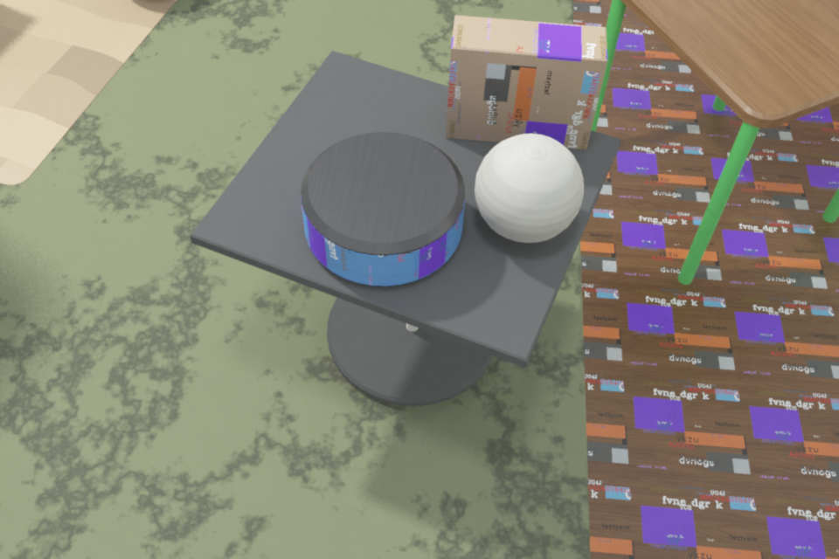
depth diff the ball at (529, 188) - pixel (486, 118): -73mm
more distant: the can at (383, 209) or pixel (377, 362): pixel (377, 362)
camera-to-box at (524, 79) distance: 493mm
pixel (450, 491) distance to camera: 564mm
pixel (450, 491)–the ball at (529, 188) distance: 217mm
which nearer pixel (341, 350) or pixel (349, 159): pixel (349, 159)
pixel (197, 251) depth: 673mm
